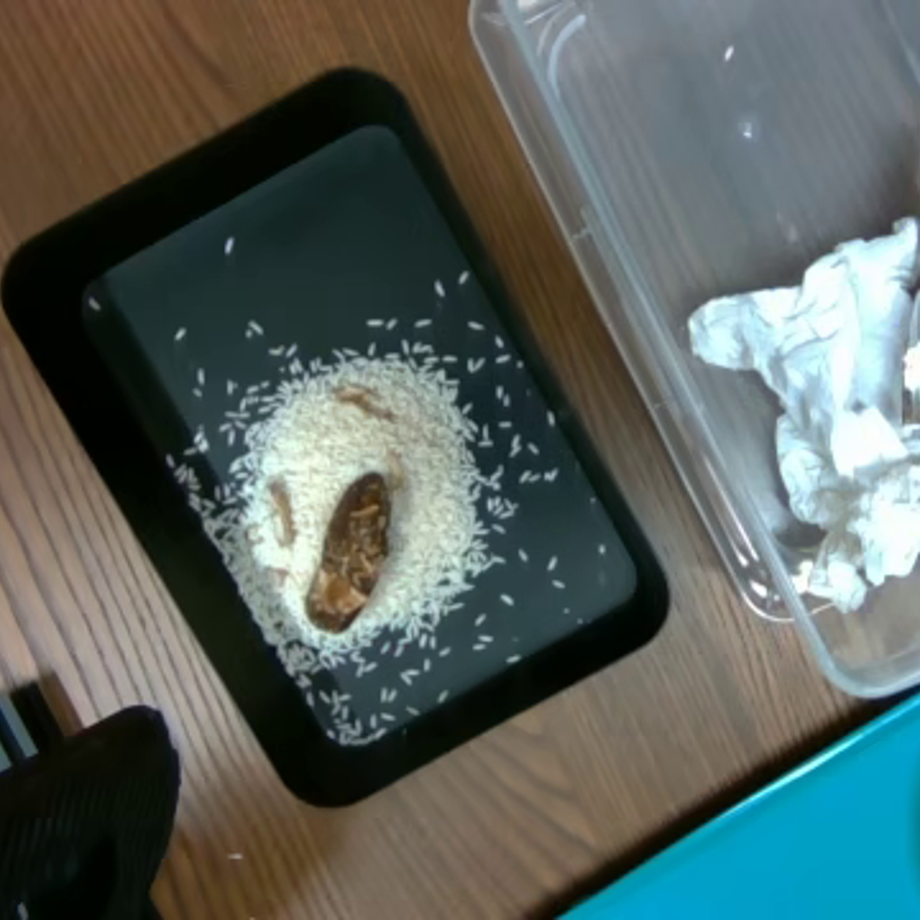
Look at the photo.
Could a parallel gripper set to 0.3 meters close around the black tray? Yes or no?
=> Yes
Before I go further, how long is the black tray?
=> 0.282 meters
Say the depth of the black tray.
=> 0.369 meters
